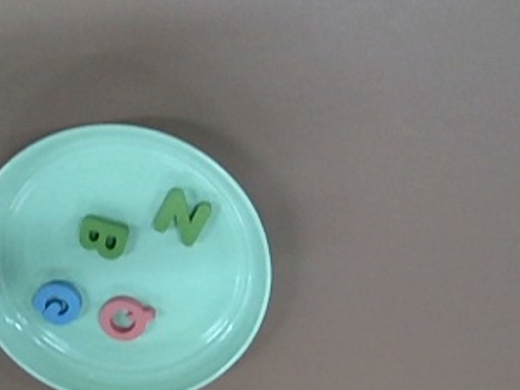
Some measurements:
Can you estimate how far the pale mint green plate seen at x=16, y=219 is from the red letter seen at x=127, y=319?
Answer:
My estimate is 0.101 m.
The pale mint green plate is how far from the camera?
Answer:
Depth: 0.441 m.
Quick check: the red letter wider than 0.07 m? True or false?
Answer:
False
